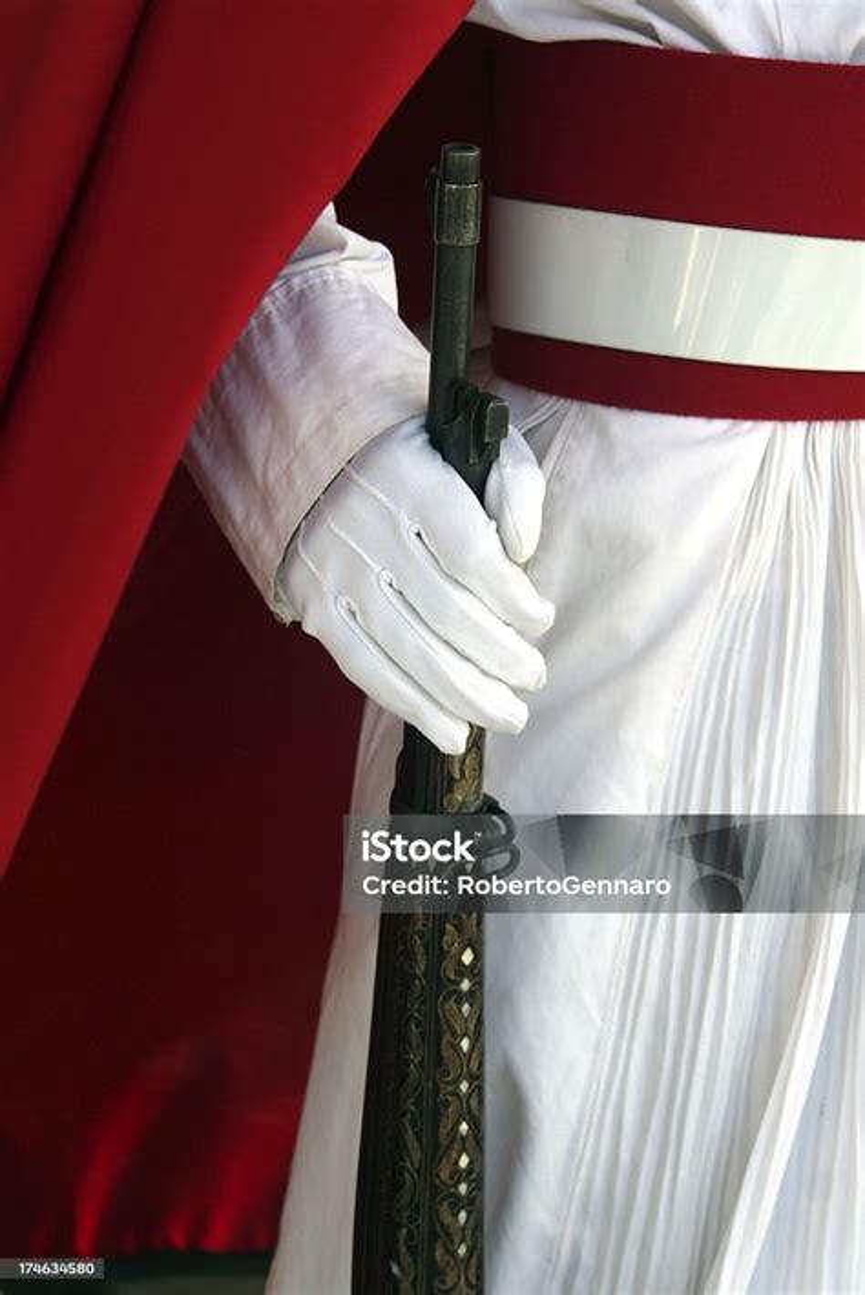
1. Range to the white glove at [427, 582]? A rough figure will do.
Roughly 1071 mm.
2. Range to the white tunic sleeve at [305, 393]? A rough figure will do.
Roughly 1119 mm.
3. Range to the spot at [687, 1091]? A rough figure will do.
Roughly 1165 mm.
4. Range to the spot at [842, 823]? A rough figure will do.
Roughly 1154 mm.
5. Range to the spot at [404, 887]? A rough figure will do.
Roughly 1127 mm.
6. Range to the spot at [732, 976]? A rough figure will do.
Roughly 1158 mm.
